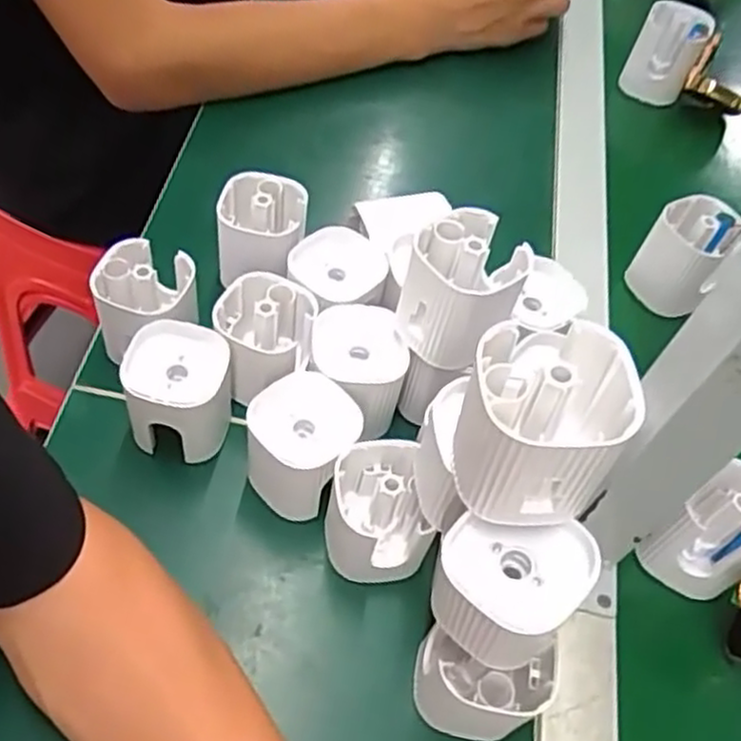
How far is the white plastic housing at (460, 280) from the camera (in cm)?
40.4
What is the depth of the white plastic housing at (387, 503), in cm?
40.1
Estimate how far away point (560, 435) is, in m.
0.25
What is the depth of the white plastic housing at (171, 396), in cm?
43.3
